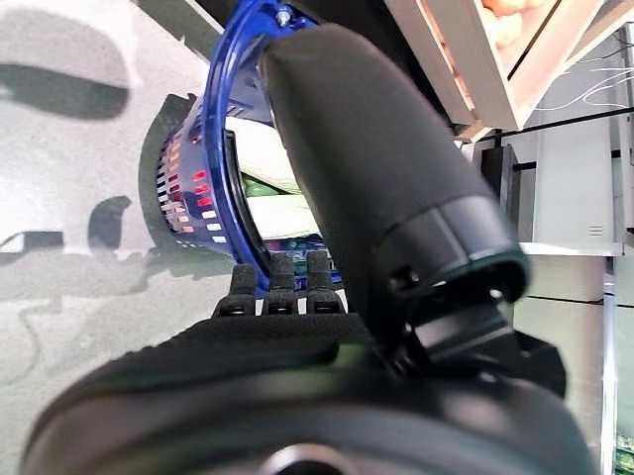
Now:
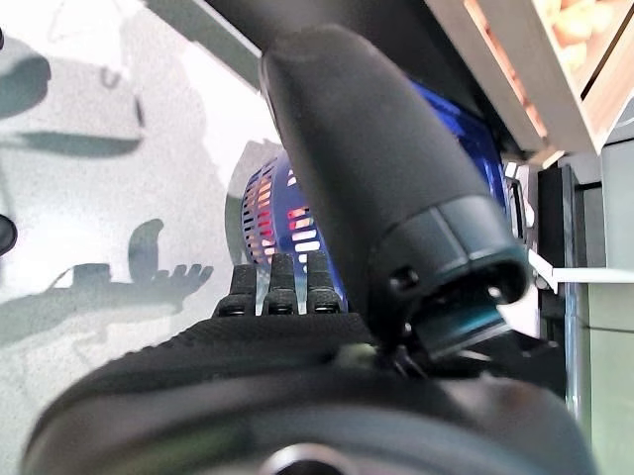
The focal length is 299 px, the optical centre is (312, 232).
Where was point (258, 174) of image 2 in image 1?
[172, 133]
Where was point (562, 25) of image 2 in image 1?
out of view
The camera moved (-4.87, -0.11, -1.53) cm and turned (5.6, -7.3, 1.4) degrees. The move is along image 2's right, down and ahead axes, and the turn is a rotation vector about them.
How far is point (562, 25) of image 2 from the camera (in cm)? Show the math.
Same point in image 1: out of view, so can't triangulate
Estimated depth ≈ 34.9 cm
